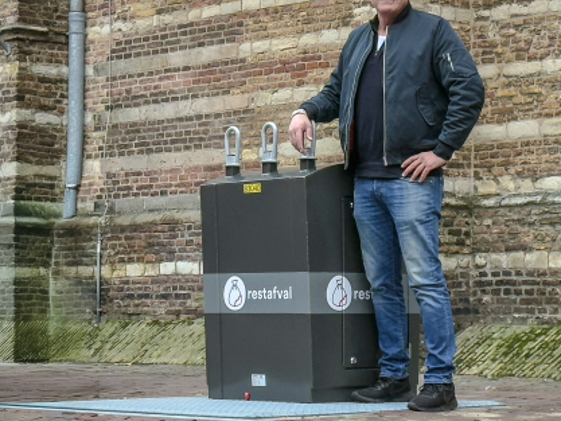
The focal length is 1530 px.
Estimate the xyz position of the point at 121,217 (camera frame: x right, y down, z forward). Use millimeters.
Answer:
(-1560, 66, 15140)

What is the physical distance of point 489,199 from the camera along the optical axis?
12.5 m

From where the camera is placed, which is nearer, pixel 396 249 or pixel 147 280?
pixel 396 249

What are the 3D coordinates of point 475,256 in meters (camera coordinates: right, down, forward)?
(1.61, 0.38, 12.60)

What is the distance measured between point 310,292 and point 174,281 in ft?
21.3

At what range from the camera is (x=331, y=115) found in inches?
341

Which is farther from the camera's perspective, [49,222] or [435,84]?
[49,222]

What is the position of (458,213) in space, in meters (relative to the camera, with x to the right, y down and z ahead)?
(1.45, 0.02, 12.53)

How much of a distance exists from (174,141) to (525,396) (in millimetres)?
6046

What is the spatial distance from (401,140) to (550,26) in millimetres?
4598

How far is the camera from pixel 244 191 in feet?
28.0

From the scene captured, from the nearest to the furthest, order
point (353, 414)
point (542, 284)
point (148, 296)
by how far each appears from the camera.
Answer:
1. point (353, 414)
2. point (542, 284)
3. point (148, 296)

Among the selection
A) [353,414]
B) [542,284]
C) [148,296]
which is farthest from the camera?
[148,296]

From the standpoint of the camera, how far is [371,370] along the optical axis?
27.9 feet

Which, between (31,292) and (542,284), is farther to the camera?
(31,292)

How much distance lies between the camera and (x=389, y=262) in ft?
27.1

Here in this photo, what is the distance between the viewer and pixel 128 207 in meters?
15.2

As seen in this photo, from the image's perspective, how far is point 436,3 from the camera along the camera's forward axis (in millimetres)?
12541

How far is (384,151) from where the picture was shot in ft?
26.5

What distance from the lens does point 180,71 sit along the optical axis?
48.4 feet

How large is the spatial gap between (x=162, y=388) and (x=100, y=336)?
469 cm

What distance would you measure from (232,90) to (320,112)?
18.9 ft

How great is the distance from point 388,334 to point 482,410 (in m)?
0.65
